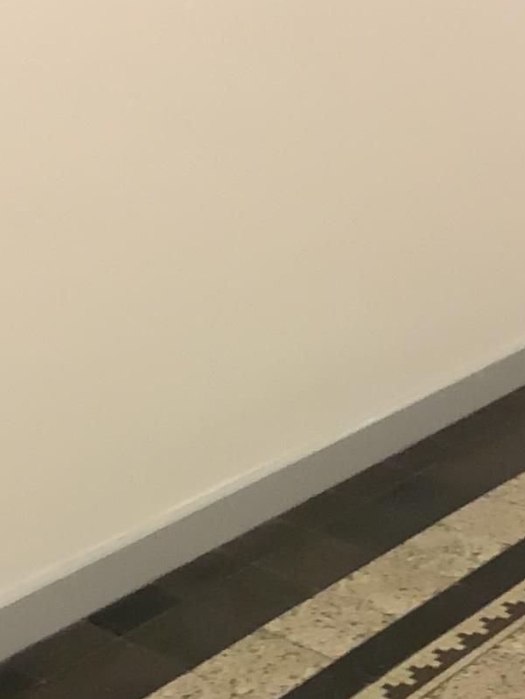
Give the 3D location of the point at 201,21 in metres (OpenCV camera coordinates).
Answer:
(-0.12, -0.64, 2.84)

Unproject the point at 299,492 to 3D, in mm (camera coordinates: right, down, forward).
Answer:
(88, 342, 3337)

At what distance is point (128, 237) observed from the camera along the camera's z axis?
2.81m

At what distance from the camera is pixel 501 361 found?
390 cm

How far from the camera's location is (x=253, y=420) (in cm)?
319

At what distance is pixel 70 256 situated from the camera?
8.88 ft

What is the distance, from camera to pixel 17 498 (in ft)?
8.91

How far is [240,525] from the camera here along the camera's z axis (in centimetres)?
319

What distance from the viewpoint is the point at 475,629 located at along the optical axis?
2.75 metres

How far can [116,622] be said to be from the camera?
2832 millimetres

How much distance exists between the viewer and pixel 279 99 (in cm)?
306
